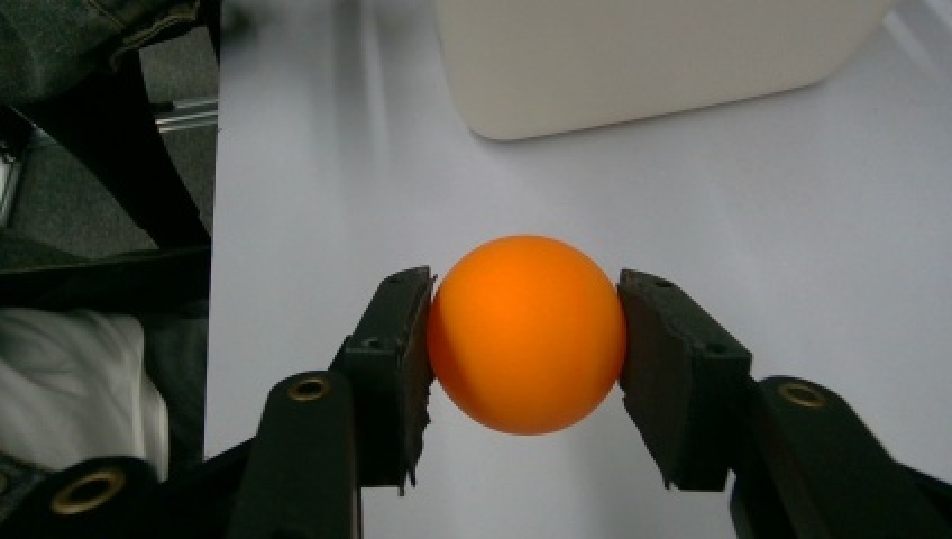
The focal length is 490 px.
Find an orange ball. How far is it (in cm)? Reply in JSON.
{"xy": [526, 317], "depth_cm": 8.4}
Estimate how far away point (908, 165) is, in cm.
27.9
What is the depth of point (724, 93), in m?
0.284
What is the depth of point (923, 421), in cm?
22.1
